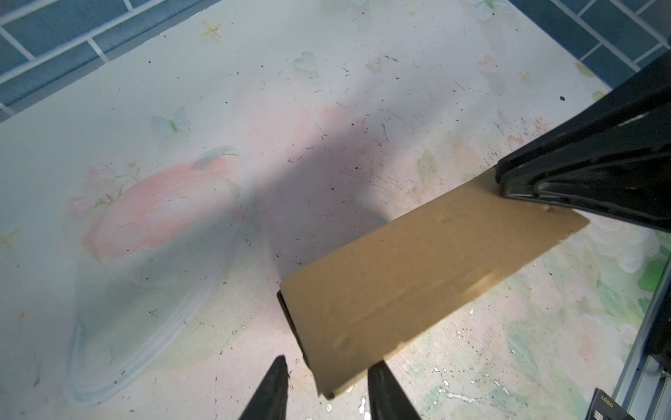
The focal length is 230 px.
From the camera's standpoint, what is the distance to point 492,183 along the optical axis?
0.430 feet

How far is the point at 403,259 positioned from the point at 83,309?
31.1cm

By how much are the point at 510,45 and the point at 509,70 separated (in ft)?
0.175

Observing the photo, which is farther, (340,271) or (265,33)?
(265,33)

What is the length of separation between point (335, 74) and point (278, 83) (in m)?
0.085

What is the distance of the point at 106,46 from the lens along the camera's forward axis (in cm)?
32.0

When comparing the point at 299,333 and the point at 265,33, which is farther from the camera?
the point at 265,33

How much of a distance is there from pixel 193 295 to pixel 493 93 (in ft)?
1.639

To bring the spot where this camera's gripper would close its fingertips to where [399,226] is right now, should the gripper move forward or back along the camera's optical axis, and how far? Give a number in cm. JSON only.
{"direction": "forward", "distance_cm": 2.5}

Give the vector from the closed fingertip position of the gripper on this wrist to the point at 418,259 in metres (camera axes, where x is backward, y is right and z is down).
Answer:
(-0.013, 0.043, -0.038)

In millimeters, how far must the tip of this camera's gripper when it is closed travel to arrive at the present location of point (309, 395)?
181

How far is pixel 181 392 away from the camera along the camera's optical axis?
8.96 inches

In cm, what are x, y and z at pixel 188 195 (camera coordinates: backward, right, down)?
(-27.3, -16.0, -3.7)

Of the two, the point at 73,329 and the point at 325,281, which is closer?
the point at 325,281

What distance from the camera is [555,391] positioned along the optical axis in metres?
0.275

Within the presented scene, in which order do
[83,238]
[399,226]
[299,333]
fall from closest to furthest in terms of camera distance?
[299,333], [399,226], [83,238]

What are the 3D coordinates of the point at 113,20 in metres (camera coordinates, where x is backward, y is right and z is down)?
(-0.307, -0.276, -0.254)

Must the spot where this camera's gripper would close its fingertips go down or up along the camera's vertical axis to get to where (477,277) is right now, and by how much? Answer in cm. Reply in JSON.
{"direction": "up", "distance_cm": 3.1}

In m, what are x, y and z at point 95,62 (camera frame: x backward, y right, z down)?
(-0.312, -0.305, -0.207)

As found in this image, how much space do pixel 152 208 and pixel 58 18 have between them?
0.234 meters

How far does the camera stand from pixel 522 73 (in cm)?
39.2

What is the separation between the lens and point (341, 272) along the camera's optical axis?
0.353 feet

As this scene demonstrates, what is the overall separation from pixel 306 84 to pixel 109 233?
0.958 feet

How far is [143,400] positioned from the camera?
222 mm

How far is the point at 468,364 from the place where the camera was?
269 millimetres

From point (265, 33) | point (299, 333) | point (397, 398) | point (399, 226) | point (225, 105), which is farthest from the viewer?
point (265, 33)

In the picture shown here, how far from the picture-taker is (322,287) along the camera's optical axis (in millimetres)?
104
